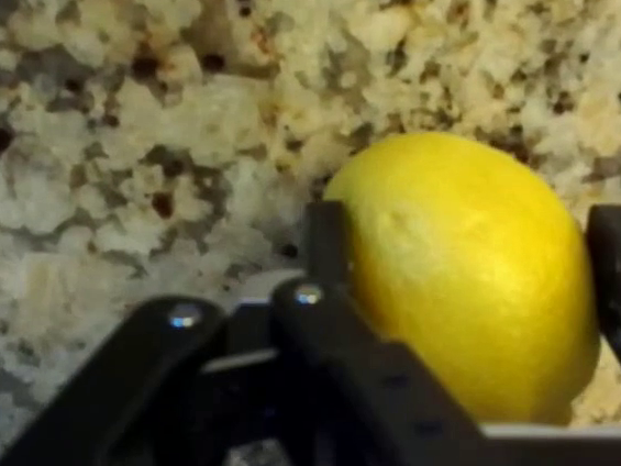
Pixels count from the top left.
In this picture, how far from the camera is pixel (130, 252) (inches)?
The z-distance from the camera to pixel (130, 252) is 7.8 in.
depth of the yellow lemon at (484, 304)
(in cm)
From the lens, the yellow lemon at (484, 304) is about 14.7 cm away.
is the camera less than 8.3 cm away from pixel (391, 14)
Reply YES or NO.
NO
